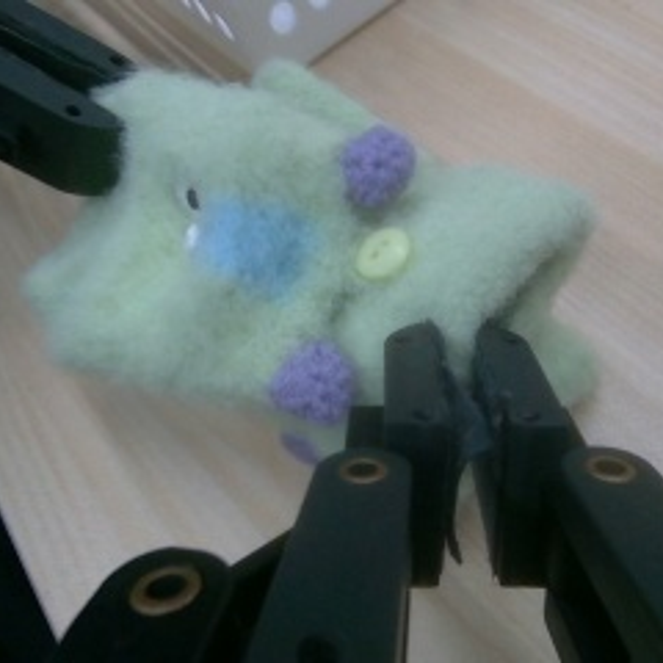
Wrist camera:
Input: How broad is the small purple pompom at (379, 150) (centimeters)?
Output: About 1.2 cm.
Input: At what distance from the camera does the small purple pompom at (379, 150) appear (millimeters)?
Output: About 96 mm.
